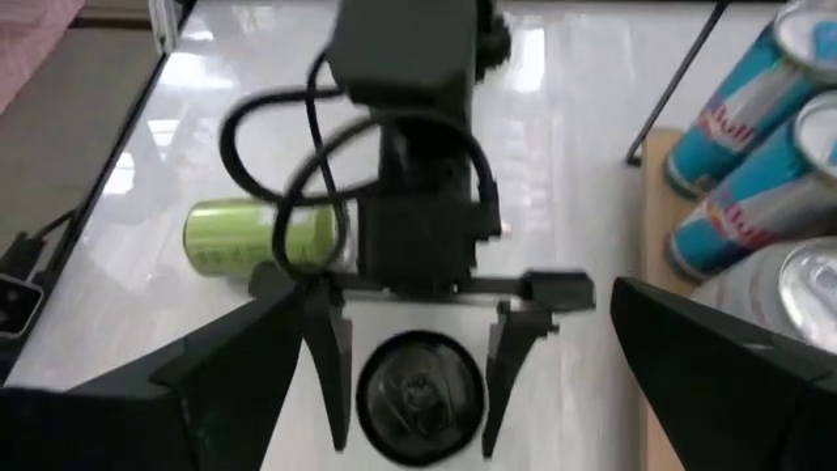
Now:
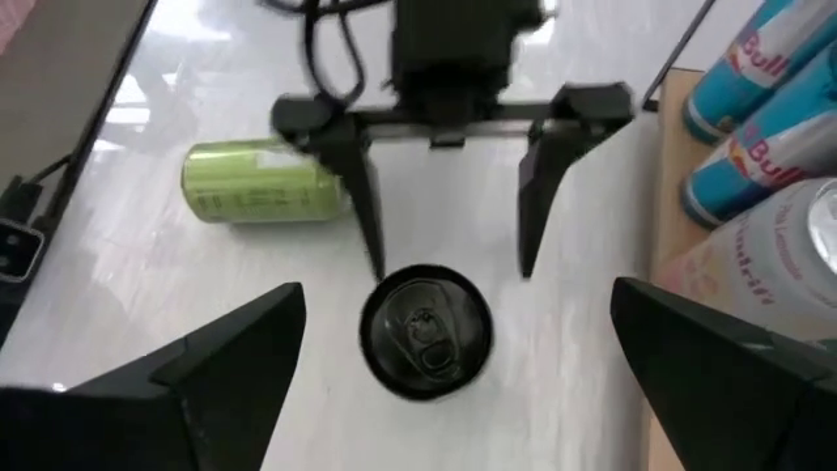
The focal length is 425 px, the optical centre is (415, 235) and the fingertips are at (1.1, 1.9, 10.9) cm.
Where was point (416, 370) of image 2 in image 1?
[411, 436]
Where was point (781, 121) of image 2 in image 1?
[750, 186]
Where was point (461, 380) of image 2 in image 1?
[455, 445]
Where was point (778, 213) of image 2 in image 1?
[753, 274]
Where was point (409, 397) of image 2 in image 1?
[405, 463]
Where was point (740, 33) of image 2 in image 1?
[710, 101]
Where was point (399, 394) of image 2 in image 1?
[395, 461]
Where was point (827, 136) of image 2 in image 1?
[791, 203]
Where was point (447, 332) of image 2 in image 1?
[441, 397]
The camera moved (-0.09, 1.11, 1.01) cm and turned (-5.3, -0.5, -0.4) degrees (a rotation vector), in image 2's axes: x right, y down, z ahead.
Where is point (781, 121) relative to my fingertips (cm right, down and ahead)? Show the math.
Match in image 1: (750, 186)
Lens distortion: small
Corrected for the turn = (750, 186) rotated by (5.3, 0.5, 0.4) degrees = (762, 148)
Disparity in y = 148 − 121 = 27 px
Pixels from centre = 148 − 235 = -87 px
Depth = (focal length × move down − pixels from centre × move ahead) / disparity = (425 × 1.11 − (-87) × 1.01) / 27 = (471.75 − (-87.87)) / 27 = 559.62 / 27 = 20.7 cm
Right of the camera ≈ 18.1 cm
Down from the camera ≈ -5.6 cm
Offset = (right, down, depth) − fingertips = (18.1, -5.6, 20.7) − (1.1, 1.9, 10.9) = (17.0, -7.5, 9.8) cm
Between the fingers? no
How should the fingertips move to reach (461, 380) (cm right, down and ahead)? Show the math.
Match in image 1: (455, 445)
Lens distortion: small
Corrected for the turn = (455, 445) rotated by (5.3, 0.5, 0.4) degrees = (456, 399)
Disparity in y = 399 − 380 = 19 px
Pixels from centre = 399 − 235 = 164 px
Depth = (focal length × move down − pixels from centre × move ahead) / disparity = (425 × 1.11 − 164 × 1.01) / 19 = (471.75 − 165.64) / 19 = 306.11 / 19 = 16.1 cm
Right of the camera = (x − centre x) × depth / focal length = (461 − 415) × 16.1 / 425 = 1.7 cm
Down from the camera = (y − centre y) × depth / focal length = (380 − 235) × 16.1 / 425 = 5.5 cm
Offset = (right, down, depth) − fingertips = (1.7, 5.5, 16.1) − (1.1, 1.9, 10.9) = (0.6, 3.6, 5.2) cm
Between the fingers? no
